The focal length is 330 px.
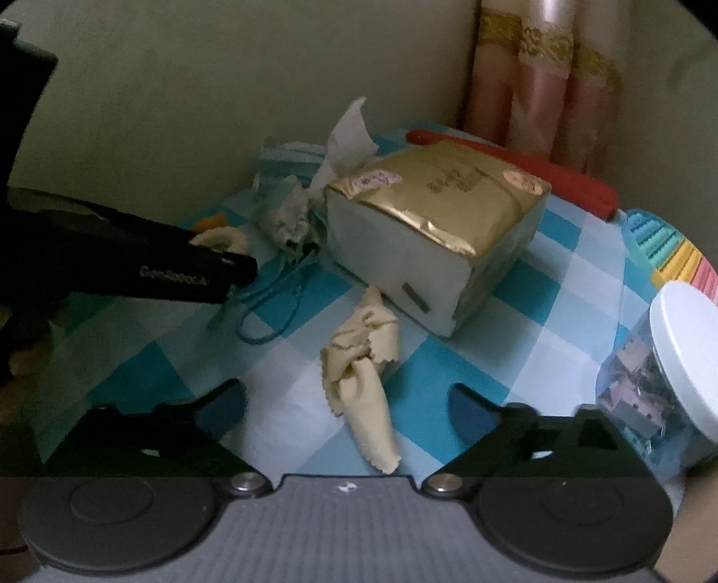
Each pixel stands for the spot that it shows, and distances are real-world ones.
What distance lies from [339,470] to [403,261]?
0.106 m

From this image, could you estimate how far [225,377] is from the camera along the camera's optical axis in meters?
0.163

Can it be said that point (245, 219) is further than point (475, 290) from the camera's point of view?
Yes

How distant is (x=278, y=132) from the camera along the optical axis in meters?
0.290

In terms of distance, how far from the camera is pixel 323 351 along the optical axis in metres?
0.154

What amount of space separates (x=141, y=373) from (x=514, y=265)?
0.857 feet

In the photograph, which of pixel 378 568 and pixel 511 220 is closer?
pixel 378 568

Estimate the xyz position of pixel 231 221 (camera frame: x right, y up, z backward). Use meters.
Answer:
(-0.097, 0.072, -0.259)

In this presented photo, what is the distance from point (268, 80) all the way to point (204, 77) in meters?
0.065

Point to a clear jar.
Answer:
(664, 372)

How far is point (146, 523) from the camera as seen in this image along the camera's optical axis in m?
0.039

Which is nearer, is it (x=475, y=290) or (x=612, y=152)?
(x=475, y=290)

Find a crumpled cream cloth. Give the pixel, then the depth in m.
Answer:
(364,372), 0.145 m

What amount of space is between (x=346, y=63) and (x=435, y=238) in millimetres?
278

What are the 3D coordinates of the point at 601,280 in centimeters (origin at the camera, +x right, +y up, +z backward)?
(21.4, 2.3, -22.4)

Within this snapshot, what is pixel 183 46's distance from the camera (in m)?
0.168

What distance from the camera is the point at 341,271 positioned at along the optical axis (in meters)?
0.217

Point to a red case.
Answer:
(540, 171)

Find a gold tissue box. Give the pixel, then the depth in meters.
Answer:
(431,233), 0.149 meters

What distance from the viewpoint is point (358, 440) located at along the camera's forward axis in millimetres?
134

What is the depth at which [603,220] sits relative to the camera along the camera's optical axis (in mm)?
294
